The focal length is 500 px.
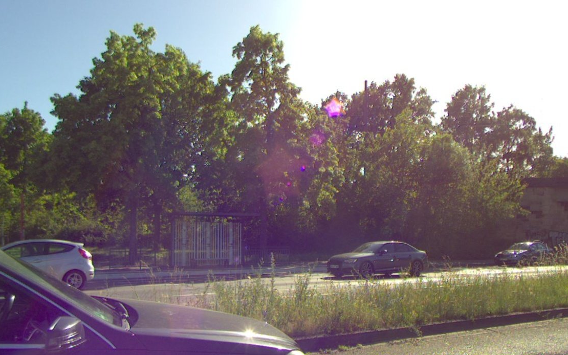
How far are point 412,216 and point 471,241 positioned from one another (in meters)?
5.49

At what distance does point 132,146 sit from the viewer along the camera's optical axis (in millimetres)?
24742

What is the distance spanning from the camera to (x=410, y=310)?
7803 millimetres

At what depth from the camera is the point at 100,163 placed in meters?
22.3

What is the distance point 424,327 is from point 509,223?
129 feet

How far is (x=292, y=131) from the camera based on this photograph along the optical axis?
100.0 feet

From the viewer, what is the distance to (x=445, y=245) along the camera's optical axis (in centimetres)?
3597

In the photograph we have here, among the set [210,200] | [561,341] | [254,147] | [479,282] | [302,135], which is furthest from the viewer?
[210,200]

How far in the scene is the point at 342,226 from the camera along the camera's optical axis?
37447 mm

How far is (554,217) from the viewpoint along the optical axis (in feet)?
143

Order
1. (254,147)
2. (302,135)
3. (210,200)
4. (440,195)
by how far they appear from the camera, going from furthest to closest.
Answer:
(210,200) > (440,195) > (302,135) > (254,147)

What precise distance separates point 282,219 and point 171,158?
11.1 meters

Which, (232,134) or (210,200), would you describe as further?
(210,200)

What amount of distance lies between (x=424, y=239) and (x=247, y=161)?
1578 cm

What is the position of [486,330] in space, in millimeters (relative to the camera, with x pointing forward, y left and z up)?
(7534, -3017, -2202)

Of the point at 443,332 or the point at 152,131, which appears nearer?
the point at 443,332

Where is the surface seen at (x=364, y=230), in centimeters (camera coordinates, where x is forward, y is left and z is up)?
(3710, -583, -375)

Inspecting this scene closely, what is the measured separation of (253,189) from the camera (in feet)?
89.5

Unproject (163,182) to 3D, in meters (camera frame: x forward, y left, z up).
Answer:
(24.95, 6.04, -0.25)

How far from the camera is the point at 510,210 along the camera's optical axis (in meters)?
43.2

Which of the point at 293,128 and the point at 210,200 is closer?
the point at 293,128

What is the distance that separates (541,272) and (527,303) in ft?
8.94

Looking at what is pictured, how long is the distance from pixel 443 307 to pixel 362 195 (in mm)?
27687
